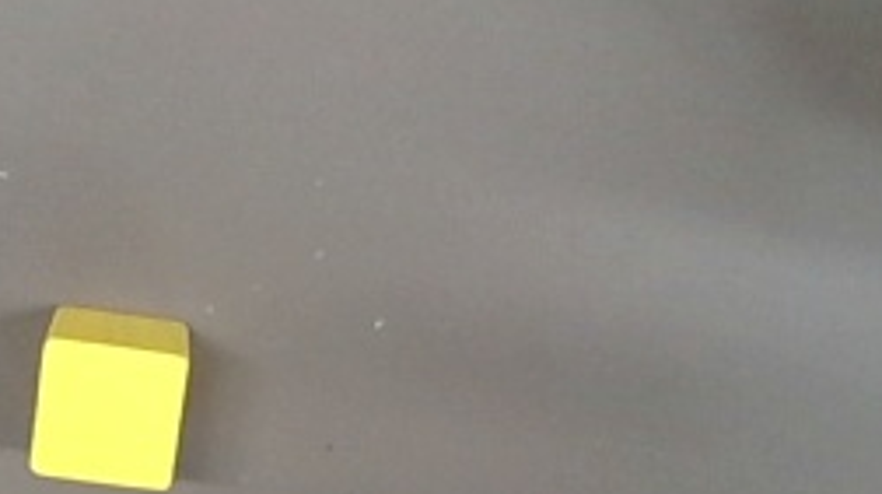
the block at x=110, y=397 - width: 51 mm
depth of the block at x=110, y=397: 464 mm
